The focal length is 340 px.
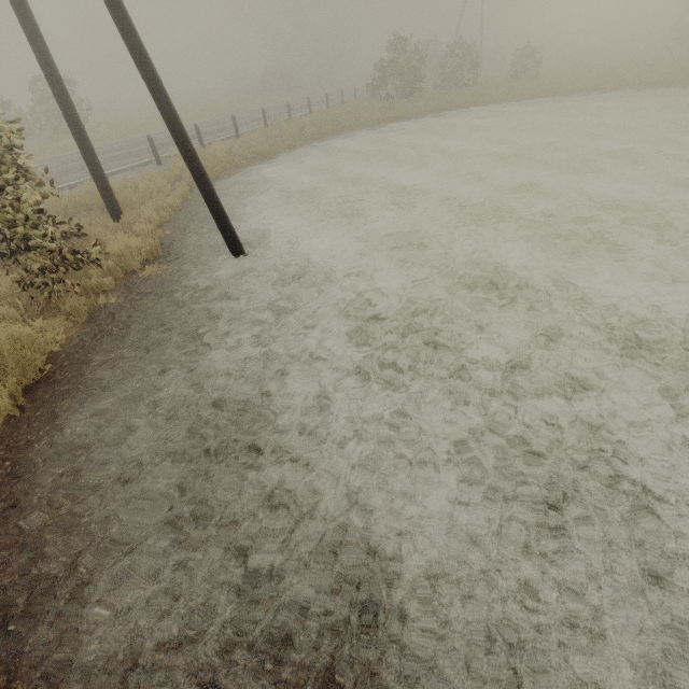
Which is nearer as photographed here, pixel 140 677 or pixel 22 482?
pixel 140 677

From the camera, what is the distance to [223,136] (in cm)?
1761

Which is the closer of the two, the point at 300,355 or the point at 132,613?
the point at 132,613

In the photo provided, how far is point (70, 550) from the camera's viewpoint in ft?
9.23

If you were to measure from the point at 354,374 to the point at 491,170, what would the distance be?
10.0m

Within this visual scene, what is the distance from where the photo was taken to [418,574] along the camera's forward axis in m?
2.56

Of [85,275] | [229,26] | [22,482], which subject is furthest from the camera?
[229,26]

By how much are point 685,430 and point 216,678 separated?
14.8 feet

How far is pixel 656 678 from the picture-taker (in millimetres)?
2072

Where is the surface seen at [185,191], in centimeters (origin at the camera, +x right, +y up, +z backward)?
(-483, 466, -1047)

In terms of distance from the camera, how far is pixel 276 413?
12.6ft

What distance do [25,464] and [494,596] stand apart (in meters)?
4.44

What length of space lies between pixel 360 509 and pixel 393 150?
14.8 metres

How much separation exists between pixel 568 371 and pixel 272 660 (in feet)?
13.2

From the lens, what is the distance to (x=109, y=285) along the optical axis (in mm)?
6203

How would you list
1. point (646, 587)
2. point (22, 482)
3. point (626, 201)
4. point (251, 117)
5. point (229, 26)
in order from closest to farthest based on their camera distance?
point (646, 587) → point (22, 482) → point (626, 201) → point (251, 117) → point (229, 26)

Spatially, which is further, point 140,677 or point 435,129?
point 435,129

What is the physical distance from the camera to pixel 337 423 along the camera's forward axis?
12.1 ft

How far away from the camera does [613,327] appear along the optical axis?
467cm

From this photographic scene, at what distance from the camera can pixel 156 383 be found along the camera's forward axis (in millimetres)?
4281

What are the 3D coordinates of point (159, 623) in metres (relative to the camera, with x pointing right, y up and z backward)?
(-1.29, -1.95, -2.41)

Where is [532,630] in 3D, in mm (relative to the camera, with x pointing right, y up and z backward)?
(1242, -1889, -2277)
